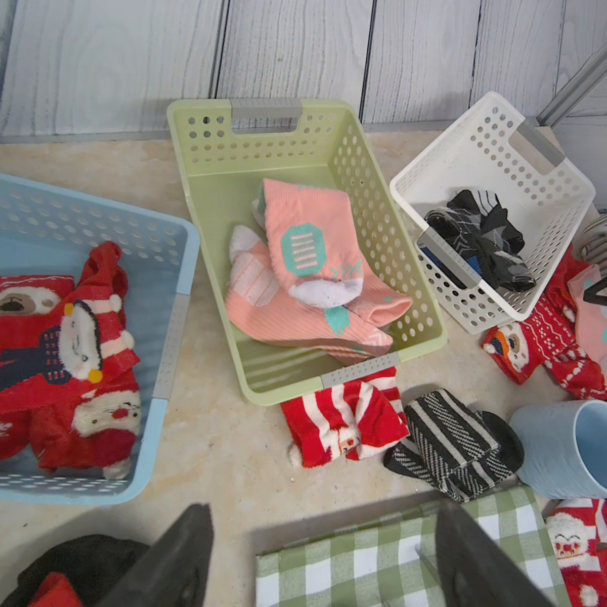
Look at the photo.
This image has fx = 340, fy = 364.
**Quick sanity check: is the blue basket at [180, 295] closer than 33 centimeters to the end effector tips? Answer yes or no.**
Yes

